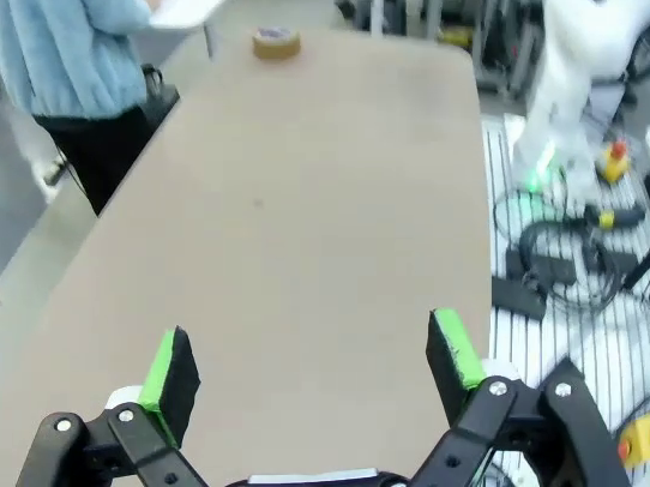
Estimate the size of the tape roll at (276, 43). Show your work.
True span ≈ 10.3 cm
Edges: (253, 43), (300, 43)
Span in the image = 300 - 253 = 47 px
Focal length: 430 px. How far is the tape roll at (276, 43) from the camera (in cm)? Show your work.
Depth = focal length * true span / span in the image = 430 * 10.3 / 47 = 94.2 cm
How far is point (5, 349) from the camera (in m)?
1.28
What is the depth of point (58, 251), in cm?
158.0
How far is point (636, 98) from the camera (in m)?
2.29
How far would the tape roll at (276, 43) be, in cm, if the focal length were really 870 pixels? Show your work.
Depth = focal length * true span / span in the image = 870 * 10.3 / 47 = 190.7 cm
